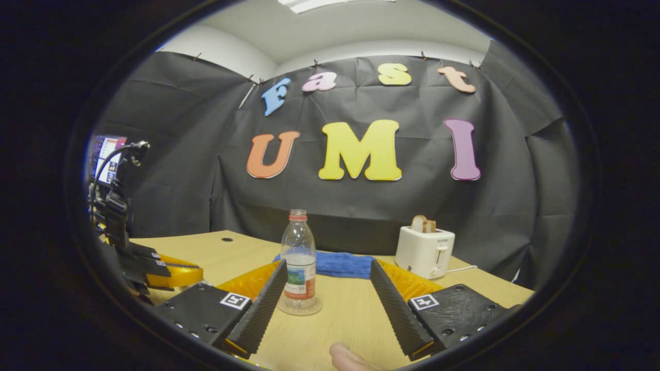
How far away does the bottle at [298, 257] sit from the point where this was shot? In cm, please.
about 23.7 cm

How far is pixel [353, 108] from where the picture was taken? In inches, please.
about 30.5 in

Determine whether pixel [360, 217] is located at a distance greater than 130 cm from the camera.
no

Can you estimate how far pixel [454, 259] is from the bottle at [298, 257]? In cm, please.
about 62.0 cm

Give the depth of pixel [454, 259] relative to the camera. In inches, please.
about 18.4 in

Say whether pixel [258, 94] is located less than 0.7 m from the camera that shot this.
no

